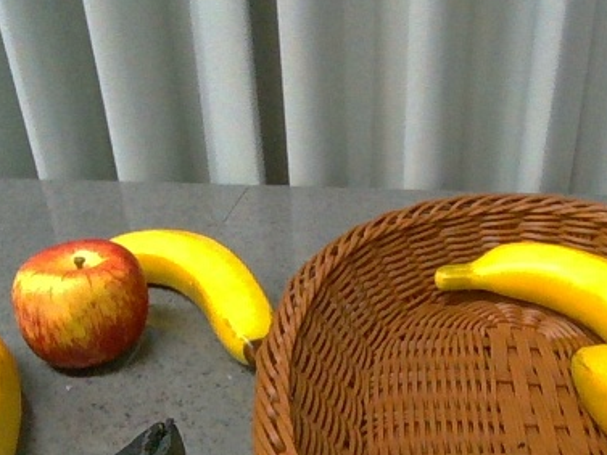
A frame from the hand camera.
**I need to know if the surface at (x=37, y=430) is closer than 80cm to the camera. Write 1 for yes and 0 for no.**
1

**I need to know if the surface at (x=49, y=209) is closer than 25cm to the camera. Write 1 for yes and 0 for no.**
0

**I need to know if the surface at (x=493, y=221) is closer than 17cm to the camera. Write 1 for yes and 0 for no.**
0

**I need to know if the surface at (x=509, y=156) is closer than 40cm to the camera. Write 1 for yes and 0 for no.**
0

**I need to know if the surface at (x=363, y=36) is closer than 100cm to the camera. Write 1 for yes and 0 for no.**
1

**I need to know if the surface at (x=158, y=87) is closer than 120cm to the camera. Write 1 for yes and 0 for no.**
1

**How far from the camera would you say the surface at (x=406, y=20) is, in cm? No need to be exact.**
59

